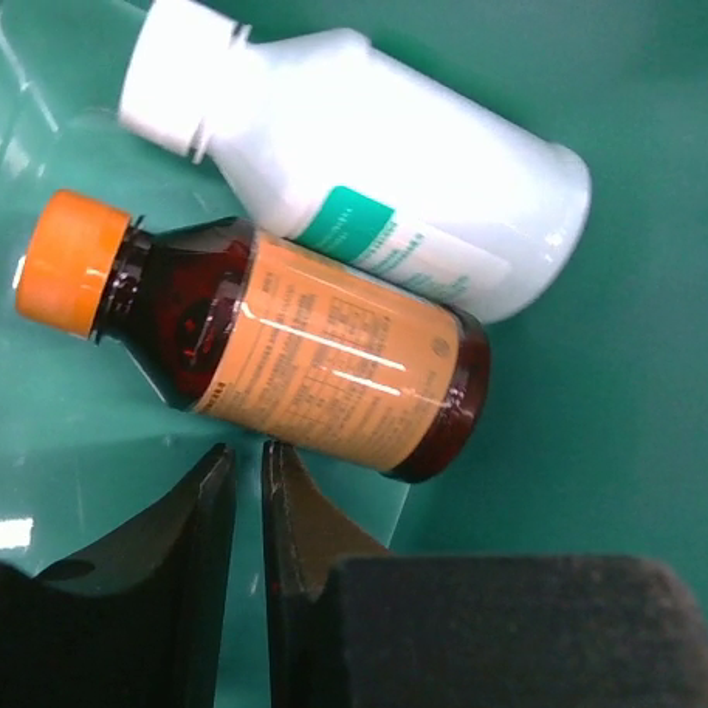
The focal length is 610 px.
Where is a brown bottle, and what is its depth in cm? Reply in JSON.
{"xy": [257, 333], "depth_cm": 10.9}
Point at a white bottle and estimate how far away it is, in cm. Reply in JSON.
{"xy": [357, 158], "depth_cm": 12.1}
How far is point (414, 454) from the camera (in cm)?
12.6
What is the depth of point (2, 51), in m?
0.14
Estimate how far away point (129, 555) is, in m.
0.08
